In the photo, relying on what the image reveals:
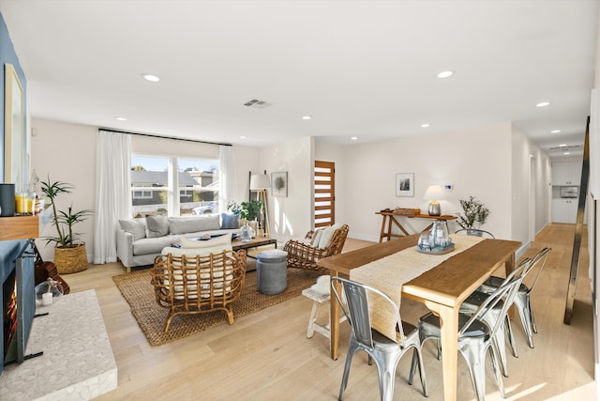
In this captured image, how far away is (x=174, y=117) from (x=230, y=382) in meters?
3.87

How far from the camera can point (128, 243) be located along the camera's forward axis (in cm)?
443

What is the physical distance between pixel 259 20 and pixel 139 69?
1.49m

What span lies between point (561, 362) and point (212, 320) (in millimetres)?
2993

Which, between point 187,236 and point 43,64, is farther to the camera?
point 187,236

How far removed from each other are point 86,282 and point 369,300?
13.9 ft

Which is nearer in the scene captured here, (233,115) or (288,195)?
(233,115)

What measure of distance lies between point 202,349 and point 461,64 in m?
3.45

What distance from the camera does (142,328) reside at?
2.66 meters

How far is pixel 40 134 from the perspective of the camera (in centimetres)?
458

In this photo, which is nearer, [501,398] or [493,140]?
[501,398]

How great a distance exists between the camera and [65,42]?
7.19 ft

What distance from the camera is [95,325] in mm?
2436

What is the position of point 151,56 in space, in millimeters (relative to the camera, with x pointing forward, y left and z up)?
(2404, 1301, 1256)

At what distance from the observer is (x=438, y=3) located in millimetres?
1725

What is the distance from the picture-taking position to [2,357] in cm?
174

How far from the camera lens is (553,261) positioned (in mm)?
4879

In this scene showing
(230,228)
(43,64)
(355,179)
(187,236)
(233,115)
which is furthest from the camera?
(355,179)

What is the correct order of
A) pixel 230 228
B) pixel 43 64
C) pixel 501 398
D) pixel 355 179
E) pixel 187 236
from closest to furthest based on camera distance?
pixel 501 398
pixel 43 64
pixel 187 236
pixel 230 228
pixel 355 179

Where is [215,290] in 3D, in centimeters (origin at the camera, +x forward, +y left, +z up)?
(267, 82, -87)

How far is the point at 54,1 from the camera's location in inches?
68.0

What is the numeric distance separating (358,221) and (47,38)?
6494mm

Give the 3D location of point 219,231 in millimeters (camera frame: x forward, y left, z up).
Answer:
(5656, 1651, -637)
